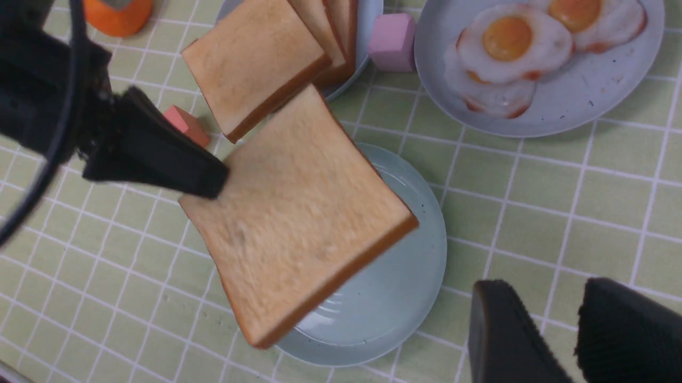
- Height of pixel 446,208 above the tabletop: 0 millimeters.
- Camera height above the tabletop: 388 millimeters.
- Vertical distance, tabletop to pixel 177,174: 157 millimeters.
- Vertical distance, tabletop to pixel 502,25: 23 millimeters.
